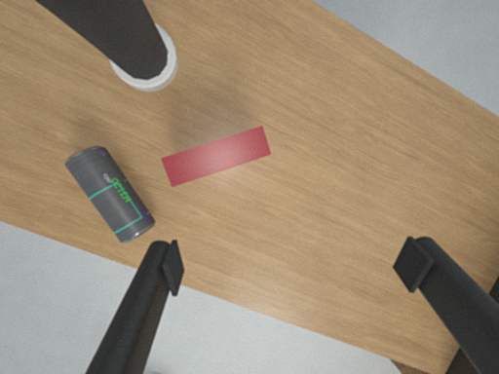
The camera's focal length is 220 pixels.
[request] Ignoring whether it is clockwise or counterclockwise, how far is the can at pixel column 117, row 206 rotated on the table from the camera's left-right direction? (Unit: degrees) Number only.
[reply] 60
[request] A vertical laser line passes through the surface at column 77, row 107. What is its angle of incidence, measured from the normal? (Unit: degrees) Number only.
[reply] 0
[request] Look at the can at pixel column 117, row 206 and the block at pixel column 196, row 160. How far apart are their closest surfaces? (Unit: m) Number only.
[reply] 0.064
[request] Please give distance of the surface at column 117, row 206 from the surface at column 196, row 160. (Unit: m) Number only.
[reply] 0.129
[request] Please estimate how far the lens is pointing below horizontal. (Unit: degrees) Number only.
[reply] 81
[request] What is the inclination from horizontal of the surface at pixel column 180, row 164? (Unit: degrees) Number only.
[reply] 0
